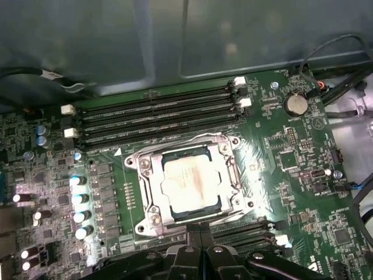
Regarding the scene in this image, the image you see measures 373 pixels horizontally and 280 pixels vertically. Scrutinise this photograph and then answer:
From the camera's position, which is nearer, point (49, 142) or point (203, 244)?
point (203, 244)

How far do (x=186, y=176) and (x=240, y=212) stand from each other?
0.177 ft

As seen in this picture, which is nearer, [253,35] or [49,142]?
[253,35]

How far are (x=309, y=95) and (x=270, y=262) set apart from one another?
0.570 ft

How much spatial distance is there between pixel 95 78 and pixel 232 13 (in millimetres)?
113

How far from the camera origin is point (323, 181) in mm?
208

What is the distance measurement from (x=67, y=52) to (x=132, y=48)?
0.04m

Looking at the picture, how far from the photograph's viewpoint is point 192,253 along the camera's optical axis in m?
0.10

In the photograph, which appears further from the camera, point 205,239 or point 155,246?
point 155,246

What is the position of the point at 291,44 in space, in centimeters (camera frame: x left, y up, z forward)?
(-9.0, 8.1, 19.2)

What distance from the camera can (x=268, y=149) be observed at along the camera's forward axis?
8.28 inches

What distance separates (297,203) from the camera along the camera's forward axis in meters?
0.20

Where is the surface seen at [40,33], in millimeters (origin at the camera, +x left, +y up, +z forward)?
(81, 60, 127)

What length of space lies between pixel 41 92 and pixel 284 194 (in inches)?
8.65

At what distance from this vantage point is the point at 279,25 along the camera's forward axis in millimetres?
161

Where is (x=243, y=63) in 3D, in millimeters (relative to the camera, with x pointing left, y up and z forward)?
(-52, 70, 205)

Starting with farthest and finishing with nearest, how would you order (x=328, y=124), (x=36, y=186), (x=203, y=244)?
(x=328, y=124)
(x=36, y=186)
(x=203, y=244)

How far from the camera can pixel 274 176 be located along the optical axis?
20.6cm

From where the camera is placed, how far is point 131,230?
187 millimetres

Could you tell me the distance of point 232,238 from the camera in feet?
0.62

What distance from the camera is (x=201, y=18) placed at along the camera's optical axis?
13.8cm

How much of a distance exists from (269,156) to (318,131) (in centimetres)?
5.6

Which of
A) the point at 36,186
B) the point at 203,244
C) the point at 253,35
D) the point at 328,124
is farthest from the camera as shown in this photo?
the point at 328,124
